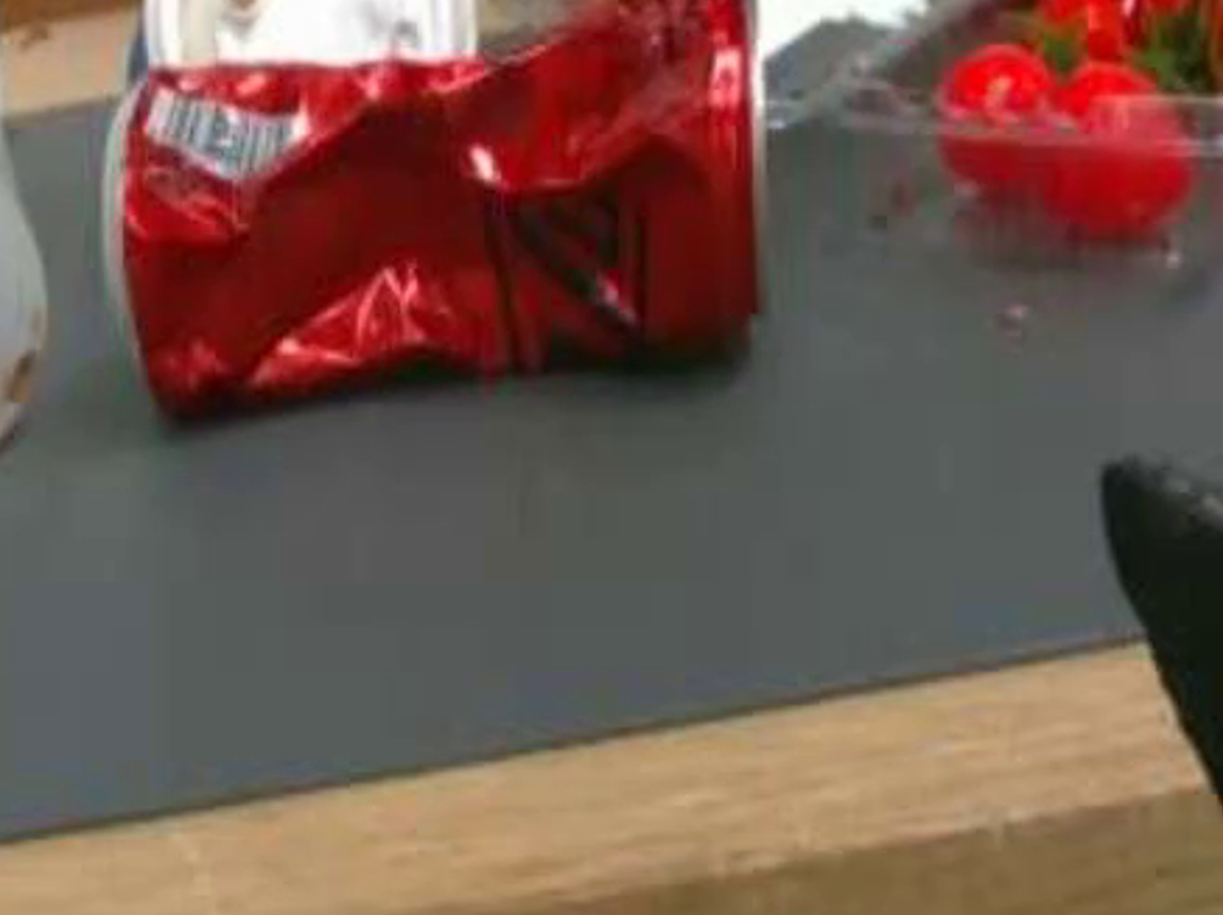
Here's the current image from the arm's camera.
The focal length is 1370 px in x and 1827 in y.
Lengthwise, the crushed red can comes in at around 12.9 centimeters.
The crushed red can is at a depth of 28.4 centimeters.
